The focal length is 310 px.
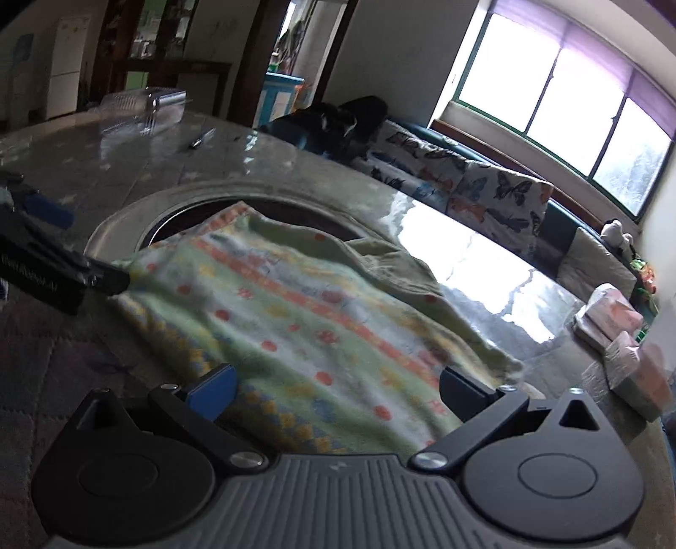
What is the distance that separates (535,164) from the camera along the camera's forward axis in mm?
2030

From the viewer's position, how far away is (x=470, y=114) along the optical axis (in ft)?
6.860

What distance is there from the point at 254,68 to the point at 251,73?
5.4 centimetres

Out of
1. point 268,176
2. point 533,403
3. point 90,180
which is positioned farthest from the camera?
point 268,176

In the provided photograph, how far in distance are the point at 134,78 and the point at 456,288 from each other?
4.683 metres

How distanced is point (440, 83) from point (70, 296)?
2.175 meters

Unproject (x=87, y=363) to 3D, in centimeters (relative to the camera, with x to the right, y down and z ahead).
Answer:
(-14.4, 4.1, 13.5)

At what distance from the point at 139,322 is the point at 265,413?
0.095 meters

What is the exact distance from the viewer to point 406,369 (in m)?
0.188

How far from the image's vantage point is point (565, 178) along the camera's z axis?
1957mm

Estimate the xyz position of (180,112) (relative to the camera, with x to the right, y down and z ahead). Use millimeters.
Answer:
(-322, -370, 509)

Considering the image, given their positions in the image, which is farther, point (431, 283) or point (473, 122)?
point (473, 122)

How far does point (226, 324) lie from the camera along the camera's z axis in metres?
0.177

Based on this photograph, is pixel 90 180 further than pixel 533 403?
Yes

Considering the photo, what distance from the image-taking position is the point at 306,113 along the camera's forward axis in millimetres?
1378

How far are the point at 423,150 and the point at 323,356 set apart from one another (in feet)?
5.910

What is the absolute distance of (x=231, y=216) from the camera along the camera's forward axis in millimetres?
270

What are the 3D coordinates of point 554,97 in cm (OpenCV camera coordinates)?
(184.1, -165.0, 178.3)

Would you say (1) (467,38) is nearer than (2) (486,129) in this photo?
Yes

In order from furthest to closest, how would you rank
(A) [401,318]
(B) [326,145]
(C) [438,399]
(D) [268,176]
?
(B) [326,145] → (D) [268,176] → (A) [401,318] → (C) [438,399]

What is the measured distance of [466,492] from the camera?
1.76 inches

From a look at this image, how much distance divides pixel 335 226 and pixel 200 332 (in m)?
0.228

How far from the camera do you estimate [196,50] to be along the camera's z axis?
2045 millimetres
